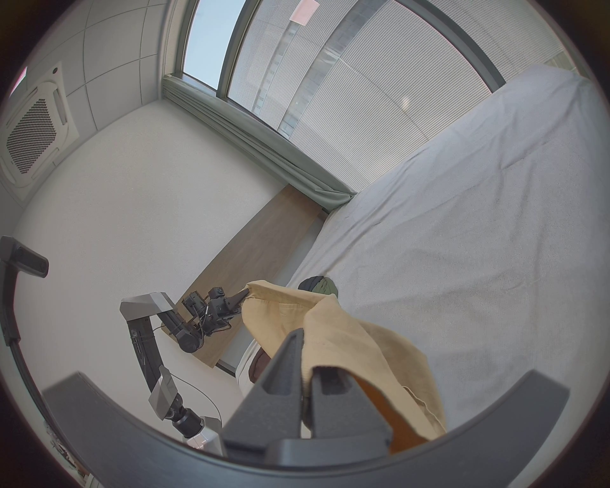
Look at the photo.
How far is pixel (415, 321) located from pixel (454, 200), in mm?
Around 332 mm
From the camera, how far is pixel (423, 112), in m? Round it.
Around 0.71 m
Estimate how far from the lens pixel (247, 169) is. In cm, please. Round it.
Around 138 cm
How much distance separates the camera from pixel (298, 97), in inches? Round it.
Around 40 in
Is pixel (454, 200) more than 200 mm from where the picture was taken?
Yes
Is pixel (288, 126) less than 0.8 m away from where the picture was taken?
No
